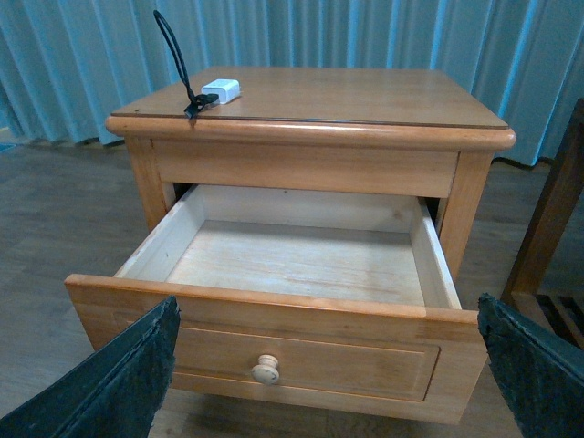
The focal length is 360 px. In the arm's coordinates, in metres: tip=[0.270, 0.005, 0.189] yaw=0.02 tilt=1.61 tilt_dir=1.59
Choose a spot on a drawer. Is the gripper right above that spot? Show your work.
Drawer: at (274, 351)
Where the gripper would land: below the image
Gap right in the image ≈ -0.032 m
Gap up in the image ≈ 0.158 m
Image right, in the arm's axes = (cos(yaw), sin(yaw)) = (cos(0.02), sin(0.02)) = (1.000, 0.020)
Image up, in the arm's axes = (-sin(yaw), cos(yaw)) = (-0.020, 1.000)
Move = gap right · image right + gap up · image up = -0.032 · (1.000, 0.020) + 0.158 · (-0.020, 1.000) = (-0.035, 0.157) m
New position = tip + move = (0.270, 0.005) + (-0.035, 0.157) = (0.235, 0.162) m
Length of the move = √((-0.035)² + 0.157²) = 0.161 m
Lined up (within 0.02 m)? 0.161 ≥ 0.02, so no
